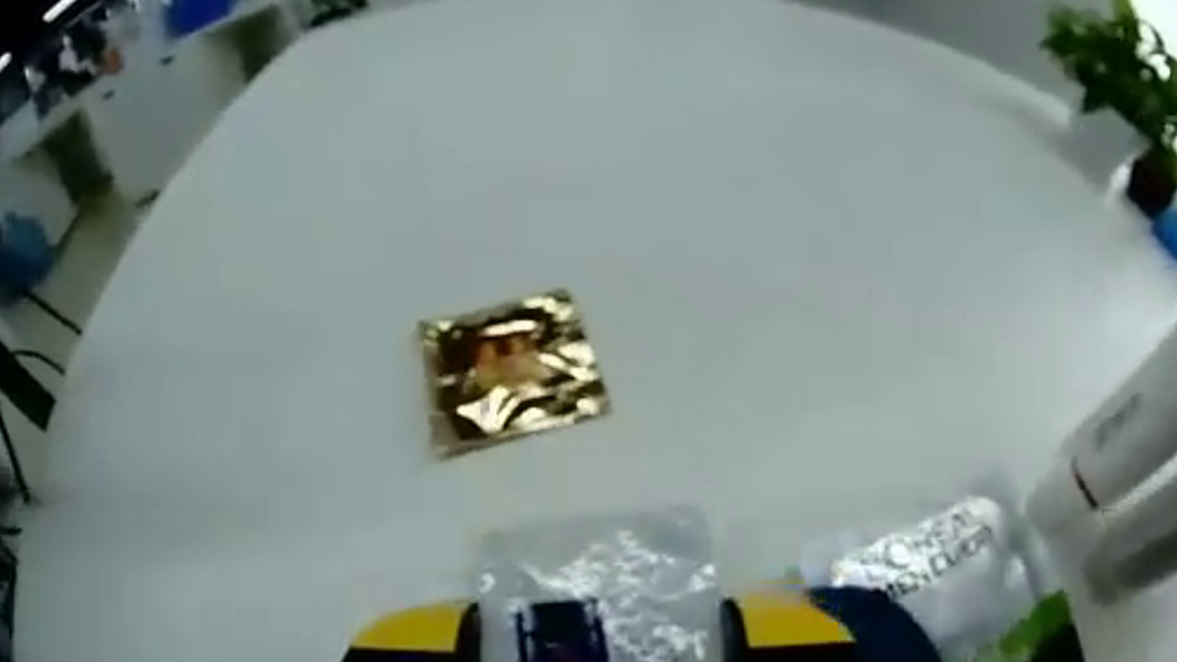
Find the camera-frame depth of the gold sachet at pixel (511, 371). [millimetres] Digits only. 183
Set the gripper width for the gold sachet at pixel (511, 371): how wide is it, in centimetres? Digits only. 6.4
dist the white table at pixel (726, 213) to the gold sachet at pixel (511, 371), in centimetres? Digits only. 14.3
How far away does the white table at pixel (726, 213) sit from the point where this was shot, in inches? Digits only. 9.5
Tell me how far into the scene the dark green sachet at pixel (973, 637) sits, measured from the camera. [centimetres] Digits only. 11.7
